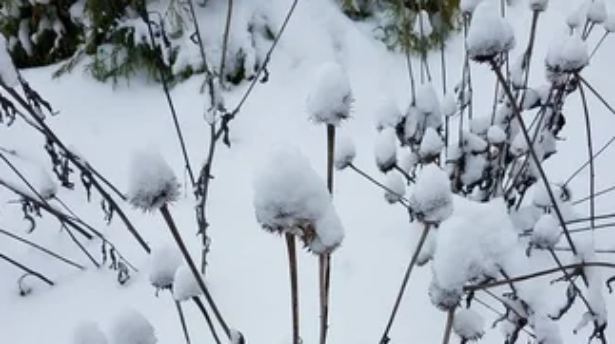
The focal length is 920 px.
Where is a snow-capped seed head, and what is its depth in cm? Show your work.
Pixel: (292, 196)
Endpoints: (273, 156), (311, 240)
Size in pixels = sqrt((311 - 273)^2 + (240 - 156)^2) = 92 px
Actual size: about 5.6 cm
Depth = focal length * actual size / size in pixels = 920 * 5.6 / 92 = 56.0 cm
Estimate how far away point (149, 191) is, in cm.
65.6
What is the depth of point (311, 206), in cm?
56.7
